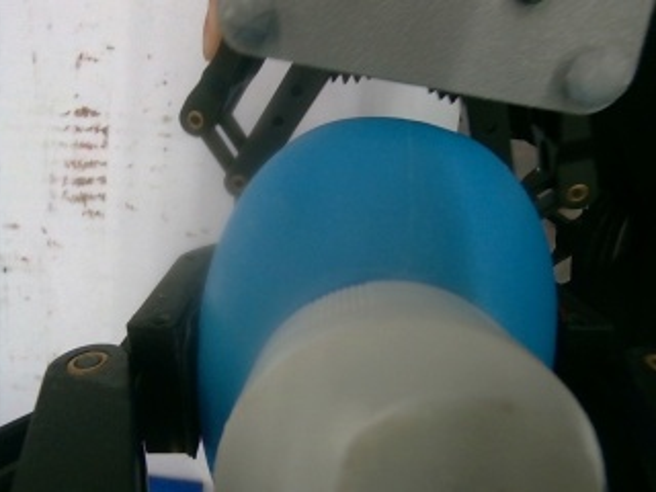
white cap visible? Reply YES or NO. YES
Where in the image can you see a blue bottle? (382, 236)
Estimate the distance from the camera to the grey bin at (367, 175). There isn't a grey bin in this view.
